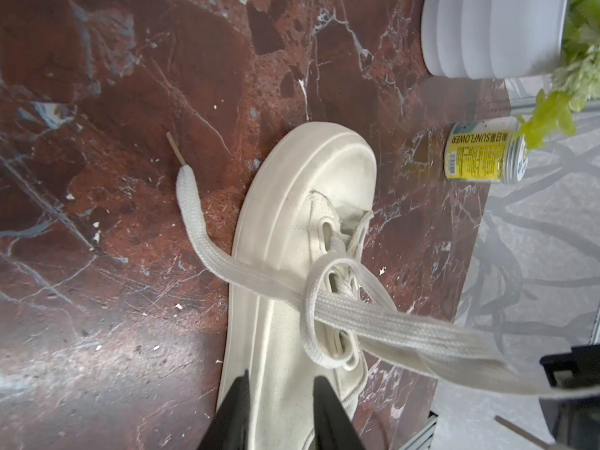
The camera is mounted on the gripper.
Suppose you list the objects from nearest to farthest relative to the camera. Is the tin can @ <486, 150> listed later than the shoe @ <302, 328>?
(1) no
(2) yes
2
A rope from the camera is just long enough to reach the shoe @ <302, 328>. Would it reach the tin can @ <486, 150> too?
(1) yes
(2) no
2
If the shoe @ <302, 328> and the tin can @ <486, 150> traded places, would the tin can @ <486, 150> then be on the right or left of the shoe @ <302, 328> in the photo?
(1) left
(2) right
1
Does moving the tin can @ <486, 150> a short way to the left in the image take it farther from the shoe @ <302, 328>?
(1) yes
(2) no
2
